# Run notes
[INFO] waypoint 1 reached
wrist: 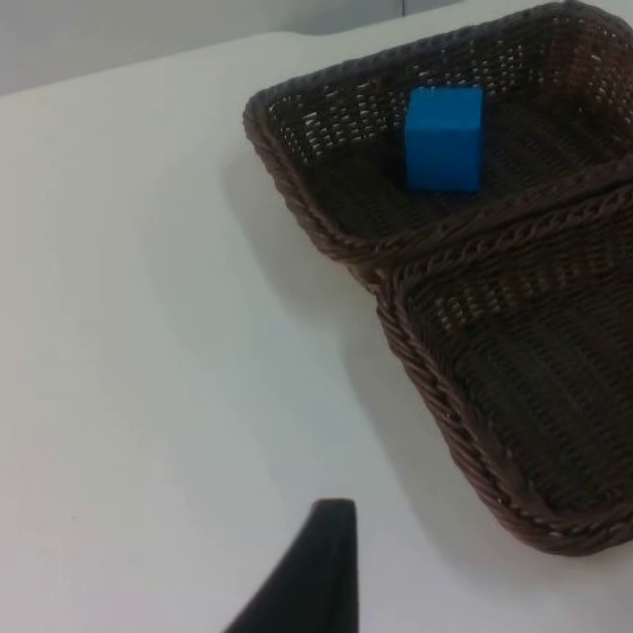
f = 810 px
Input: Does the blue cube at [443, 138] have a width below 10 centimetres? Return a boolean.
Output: true
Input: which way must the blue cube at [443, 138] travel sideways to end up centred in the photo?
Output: left
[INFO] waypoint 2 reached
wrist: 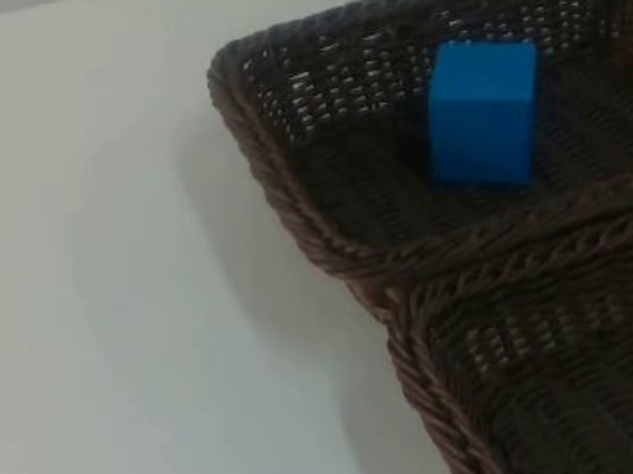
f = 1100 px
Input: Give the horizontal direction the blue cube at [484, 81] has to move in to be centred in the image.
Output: left
